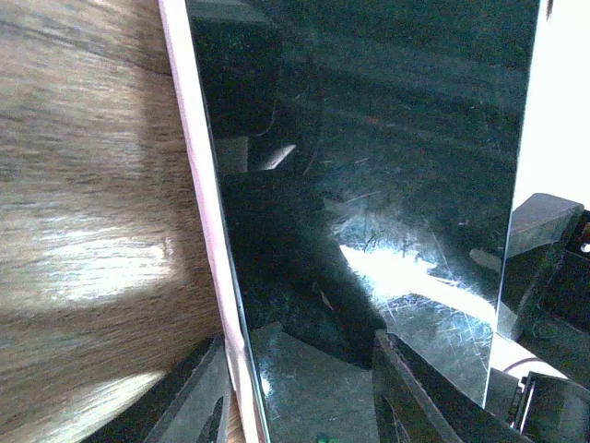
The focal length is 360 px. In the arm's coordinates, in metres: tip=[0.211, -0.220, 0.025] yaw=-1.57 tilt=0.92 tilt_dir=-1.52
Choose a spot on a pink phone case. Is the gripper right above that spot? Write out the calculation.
Pink phone case: pixel (195, 133)
Going straight down, the gripper lands at: (299, 355)
Error right in the image ≈ -0.014 m
Error up in the image ≈ 0.058 m
Image right, in the arm's axes = (cos(yaw), sin(yaw)) = (cos(-1.57), sin(-1.57)) = (0.001, -1.000)
Image up, in the arm's axes = (-sin(yaw), cos(yaw)) = (1.000, 0.001)
Move = error right × image right + error up × image up = -0.014 × (0.001, -1.000) + 0.058 × (1.000, 0.001) = (0.058, 0.014) m
New position = tip + move = (0.211, -0.220) + (0.058, 0.014) = (0.269, -0.206) m
Length of the move = √(0.058² + 0.014²) = 0.060 m
Lined up (within 0.02 m)? 0.060 ≥ 0.02, so no
